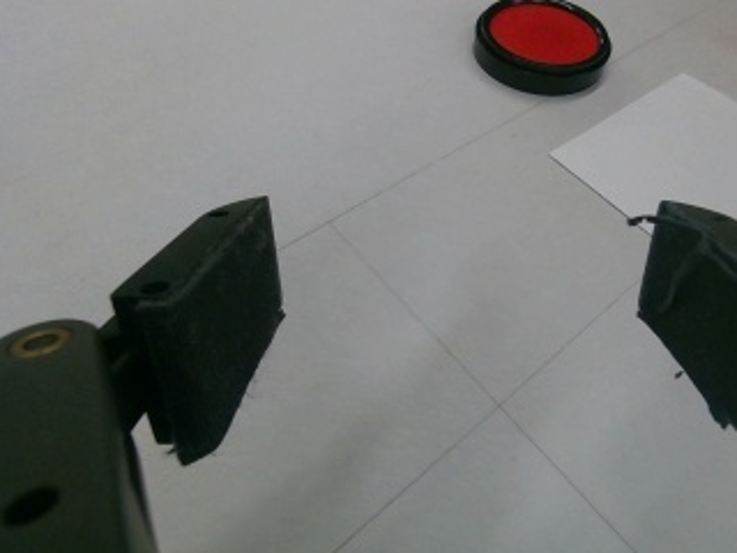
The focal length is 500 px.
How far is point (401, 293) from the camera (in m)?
0.175
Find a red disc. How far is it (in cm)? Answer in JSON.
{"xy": [542, 33], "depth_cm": 25.2}
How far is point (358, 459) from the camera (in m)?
0.143
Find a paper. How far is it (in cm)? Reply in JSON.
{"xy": [685, 148], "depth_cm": 23.0}
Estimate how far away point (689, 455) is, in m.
0.152
